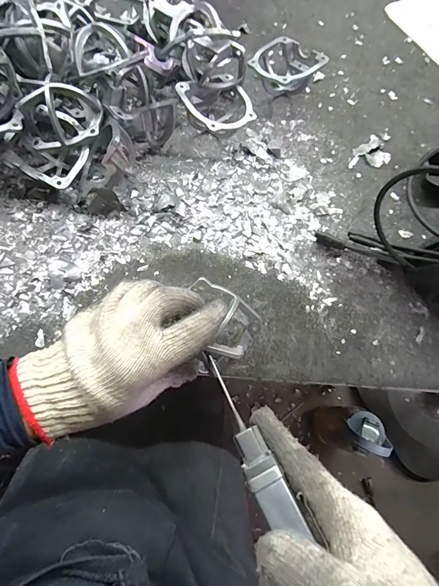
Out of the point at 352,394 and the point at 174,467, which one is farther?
the point at 352,394

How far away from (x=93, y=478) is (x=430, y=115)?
2.100 feet

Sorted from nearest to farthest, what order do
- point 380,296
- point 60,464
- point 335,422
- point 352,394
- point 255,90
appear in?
point 380,296, point 60,464, point 255,90, point 335,422, point 352,394

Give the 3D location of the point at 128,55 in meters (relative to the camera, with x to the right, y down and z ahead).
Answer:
(-0.099, -0.258, 0.365)

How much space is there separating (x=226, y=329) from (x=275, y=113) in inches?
12.00

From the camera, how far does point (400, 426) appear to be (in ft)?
3.415

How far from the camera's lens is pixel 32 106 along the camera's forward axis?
0.352m

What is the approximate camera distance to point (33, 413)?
262 millimetres

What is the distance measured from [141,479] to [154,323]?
0.255 metres

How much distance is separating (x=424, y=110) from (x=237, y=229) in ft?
1.073

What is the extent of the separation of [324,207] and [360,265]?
0.275 ft

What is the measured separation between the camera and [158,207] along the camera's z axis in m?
0.396

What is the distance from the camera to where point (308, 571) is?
188 millimetres

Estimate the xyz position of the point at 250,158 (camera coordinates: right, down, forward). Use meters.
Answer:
(0.039, -0.169, 0.424)

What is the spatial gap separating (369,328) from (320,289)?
0.065 meters

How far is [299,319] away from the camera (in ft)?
1.185

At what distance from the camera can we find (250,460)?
0.787 ft

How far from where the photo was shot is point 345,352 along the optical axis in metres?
0.351

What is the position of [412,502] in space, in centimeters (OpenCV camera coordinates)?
(59.5, 64.2, 103.0)

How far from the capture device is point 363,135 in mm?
446

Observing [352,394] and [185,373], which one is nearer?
[185,373]

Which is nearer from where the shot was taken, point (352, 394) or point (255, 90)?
point (255, 90)

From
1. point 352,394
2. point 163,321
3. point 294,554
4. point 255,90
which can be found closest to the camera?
point 294,554
